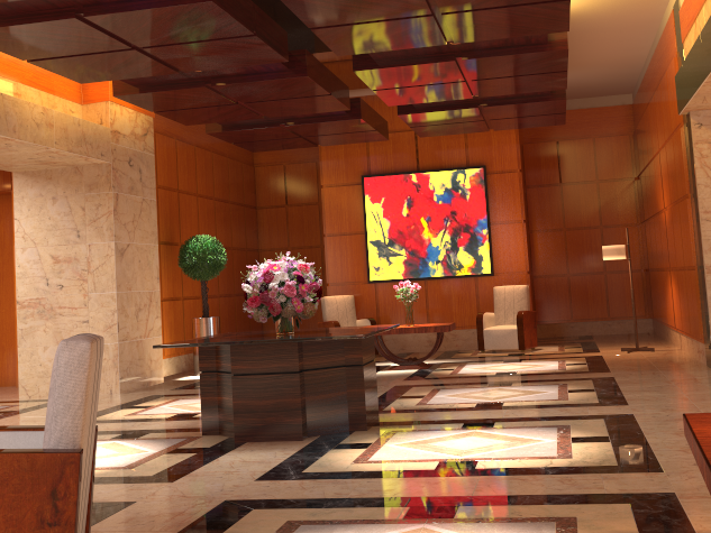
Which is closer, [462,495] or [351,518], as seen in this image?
[351,518]

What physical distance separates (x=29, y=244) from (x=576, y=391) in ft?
22.1

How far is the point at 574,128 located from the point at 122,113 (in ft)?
28.3

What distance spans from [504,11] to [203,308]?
24.0 feet

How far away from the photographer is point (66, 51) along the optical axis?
8536 mm

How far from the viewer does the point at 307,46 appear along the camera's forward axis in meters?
12.5

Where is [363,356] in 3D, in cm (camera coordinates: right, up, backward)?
(6, -68, -768)

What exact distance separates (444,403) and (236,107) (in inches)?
181

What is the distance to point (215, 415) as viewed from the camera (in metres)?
7.89

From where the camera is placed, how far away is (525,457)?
6137 mm

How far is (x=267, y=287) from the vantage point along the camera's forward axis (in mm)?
7784

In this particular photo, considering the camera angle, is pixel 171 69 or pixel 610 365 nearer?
pixel 171 69

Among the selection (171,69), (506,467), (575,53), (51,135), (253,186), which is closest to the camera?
(506,467)

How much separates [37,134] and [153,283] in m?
3.24

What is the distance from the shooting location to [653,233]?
601 inches

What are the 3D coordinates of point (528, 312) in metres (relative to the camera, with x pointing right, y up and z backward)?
(2.53, -0.67, -14.66)

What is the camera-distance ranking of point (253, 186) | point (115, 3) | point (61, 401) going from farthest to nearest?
point (253, 186), point (115, 3), point (61, 401)

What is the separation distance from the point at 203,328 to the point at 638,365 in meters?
5.84

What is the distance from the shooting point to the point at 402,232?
52.0 feet

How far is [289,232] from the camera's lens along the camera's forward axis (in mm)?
18573

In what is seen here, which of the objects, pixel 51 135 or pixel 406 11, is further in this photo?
pixel 51 135

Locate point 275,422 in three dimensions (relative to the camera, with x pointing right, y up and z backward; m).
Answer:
(-0.58, -1.13, -7.37)

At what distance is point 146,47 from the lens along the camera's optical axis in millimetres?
8622
